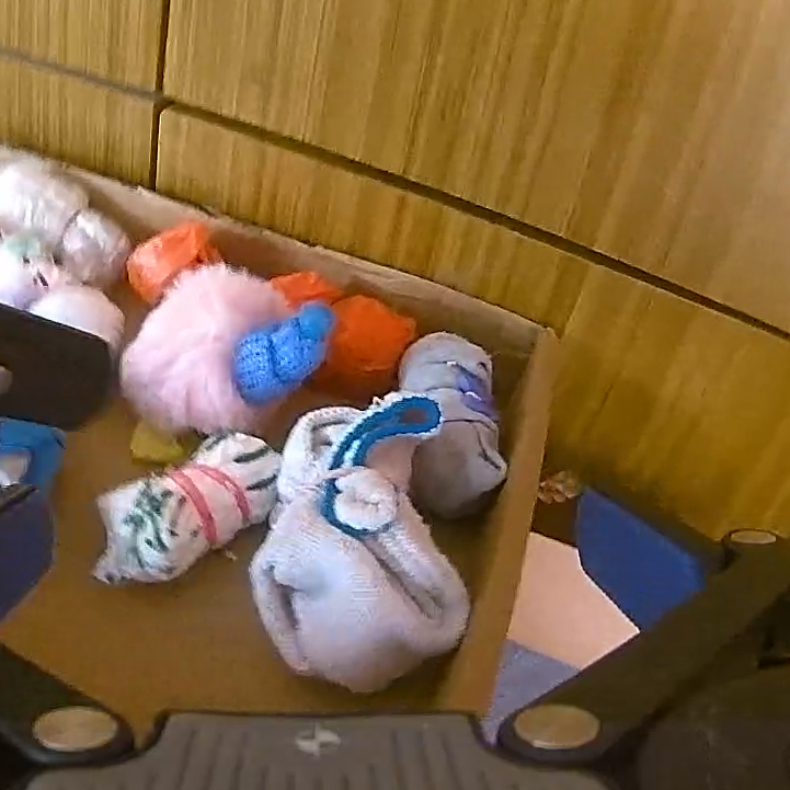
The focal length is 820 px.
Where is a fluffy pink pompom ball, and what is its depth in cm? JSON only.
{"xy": [176, 368], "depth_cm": 25.6}
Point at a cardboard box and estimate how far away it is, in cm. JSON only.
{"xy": [183, 645], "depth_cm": 21.1}
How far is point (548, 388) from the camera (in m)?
0.265
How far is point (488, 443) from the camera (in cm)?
24.8
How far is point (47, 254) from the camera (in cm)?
31.3
